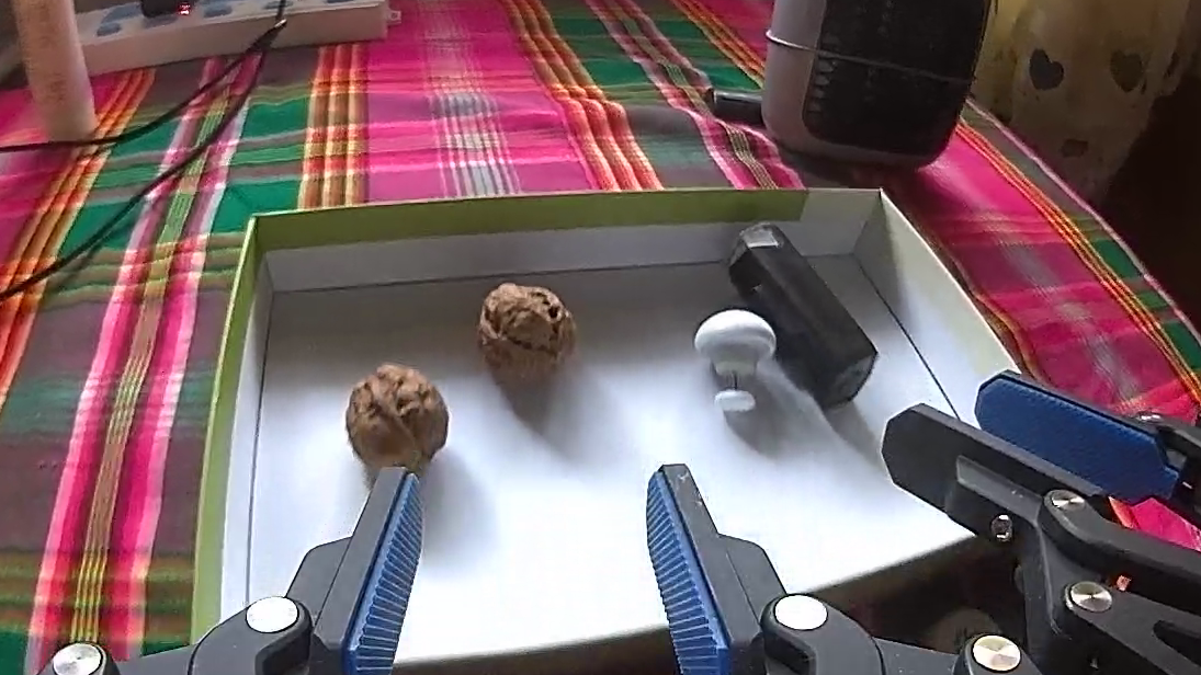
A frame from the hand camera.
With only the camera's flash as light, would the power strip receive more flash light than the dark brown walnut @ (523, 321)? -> no
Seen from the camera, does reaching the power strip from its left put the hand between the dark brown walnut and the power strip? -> no
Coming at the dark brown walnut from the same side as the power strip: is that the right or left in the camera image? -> left
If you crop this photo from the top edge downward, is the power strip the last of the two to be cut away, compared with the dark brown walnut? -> no
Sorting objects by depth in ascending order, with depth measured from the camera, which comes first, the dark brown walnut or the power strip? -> the dark brown walnut
